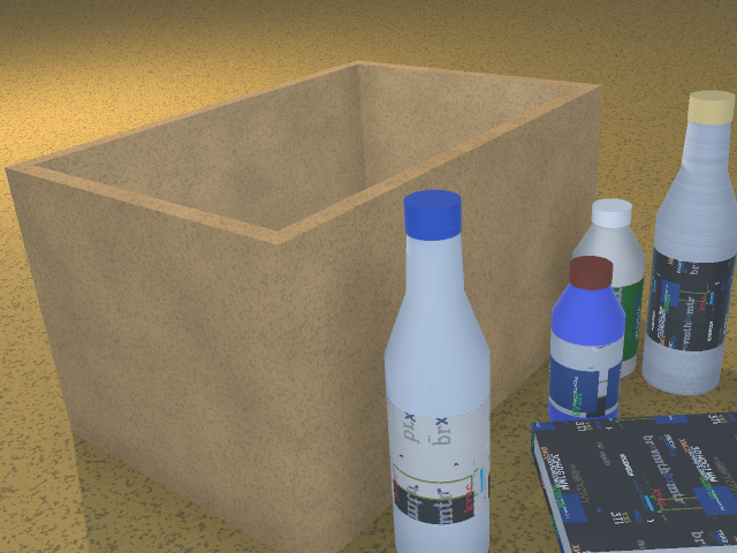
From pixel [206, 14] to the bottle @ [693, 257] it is 2.482 m.
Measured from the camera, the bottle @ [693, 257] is 0.616 m away.
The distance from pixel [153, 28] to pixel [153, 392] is 2.267 m.
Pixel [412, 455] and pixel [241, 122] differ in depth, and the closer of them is pixel [412, 455].
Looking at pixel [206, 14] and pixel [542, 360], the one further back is pixel [206, 14].
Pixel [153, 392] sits 0.561 m from the camera.
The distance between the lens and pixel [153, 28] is 2.600 m.
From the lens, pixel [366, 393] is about 0.517 m away.
